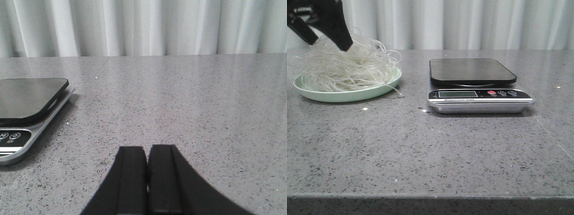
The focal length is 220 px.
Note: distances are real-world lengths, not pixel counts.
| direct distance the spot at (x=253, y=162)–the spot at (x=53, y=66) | 530 mm |
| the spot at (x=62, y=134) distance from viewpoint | 298 mm |
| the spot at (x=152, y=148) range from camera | 104 mm |
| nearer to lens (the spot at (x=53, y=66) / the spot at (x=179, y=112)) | the spot at (x=179, y=112) |
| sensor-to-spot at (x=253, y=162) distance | 239 mm |
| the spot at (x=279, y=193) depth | 201 mm |
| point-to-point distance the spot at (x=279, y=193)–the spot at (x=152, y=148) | 166 mm |
